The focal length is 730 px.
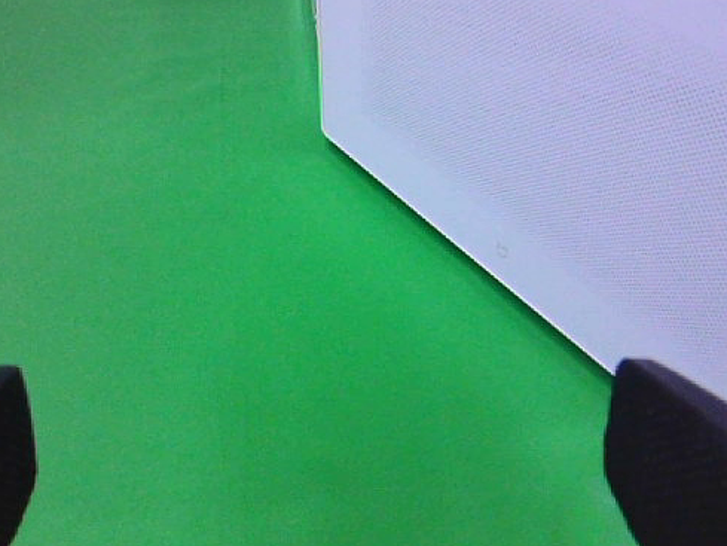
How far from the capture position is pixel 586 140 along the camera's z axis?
0.347 metres

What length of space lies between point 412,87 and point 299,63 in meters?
0.225

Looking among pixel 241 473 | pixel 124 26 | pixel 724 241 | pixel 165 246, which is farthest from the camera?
pixel 124 26

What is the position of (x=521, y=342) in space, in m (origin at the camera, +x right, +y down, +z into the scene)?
(0.094, 0.041, 0.449)

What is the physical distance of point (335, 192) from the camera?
529 millimetres

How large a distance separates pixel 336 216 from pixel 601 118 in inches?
8.74

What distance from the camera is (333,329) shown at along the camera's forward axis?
45.5cm

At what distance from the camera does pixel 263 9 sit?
0.682 metres

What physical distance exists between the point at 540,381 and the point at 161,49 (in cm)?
43.8

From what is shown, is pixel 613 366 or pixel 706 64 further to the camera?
pixel 613 366

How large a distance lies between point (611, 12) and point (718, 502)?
0.250m

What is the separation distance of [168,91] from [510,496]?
16.36 inches

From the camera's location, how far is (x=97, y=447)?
0.405 metres

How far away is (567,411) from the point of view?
16.60 inches

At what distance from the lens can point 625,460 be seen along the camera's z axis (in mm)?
120

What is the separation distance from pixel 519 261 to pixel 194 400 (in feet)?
0.677

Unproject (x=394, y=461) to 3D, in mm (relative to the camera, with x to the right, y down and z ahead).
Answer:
(16, 100, 402)

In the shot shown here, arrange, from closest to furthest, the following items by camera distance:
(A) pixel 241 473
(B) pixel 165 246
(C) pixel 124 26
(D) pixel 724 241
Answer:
(D) pixel 724 241
(A) pixel 241 473
(B) pixel 165 246
(C) pixel 124 26

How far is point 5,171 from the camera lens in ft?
1.778

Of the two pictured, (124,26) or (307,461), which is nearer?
(307,461)

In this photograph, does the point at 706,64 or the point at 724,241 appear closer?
the point at 706,64

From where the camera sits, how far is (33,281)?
47.6 cm

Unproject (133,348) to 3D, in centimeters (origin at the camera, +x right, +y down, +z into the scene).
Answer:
(-14.0, 4.6, 44.4)
